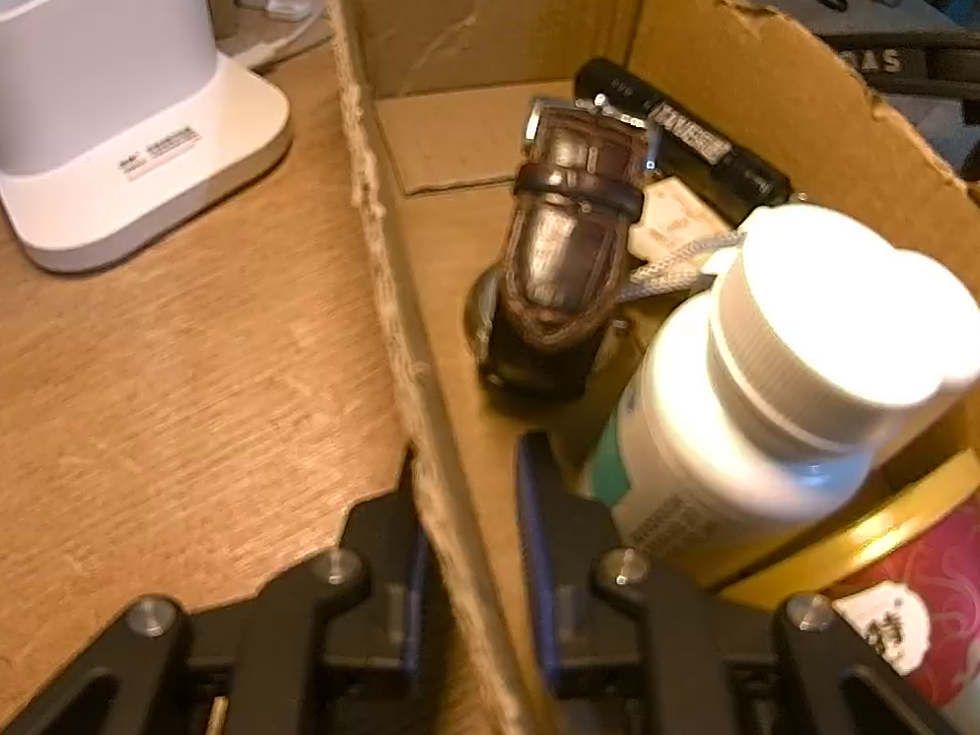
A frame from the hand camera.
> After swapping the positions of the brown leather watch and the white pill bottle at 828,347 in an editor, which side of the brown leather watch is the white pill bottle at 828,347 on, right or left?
left
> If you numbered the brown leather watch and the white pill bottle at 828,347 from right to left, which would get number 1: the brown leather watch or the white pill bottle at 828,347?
the white pill bottle
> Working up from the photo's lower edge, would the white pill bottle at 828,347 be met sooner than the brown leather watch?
yes
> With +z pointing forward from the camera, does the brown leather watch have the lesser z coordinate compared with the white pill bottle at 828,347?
no
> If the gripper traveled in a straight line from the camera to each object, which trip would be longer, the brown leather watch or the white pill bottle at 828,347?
the brown leather watch
